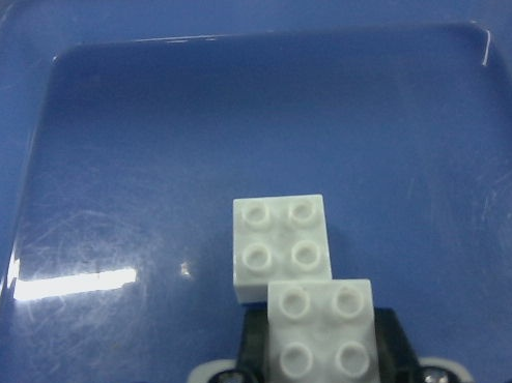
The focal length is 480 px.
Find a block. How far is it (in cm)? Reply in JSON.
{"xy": [280, 237], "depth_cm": 16.2}
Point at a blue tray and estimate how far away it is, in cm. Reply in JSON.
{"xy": [423, 87], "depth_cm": 22.4}
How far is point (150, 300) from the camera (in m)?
0.172
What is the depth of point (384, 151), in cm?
20.5
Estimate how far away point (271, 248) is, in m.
0.160
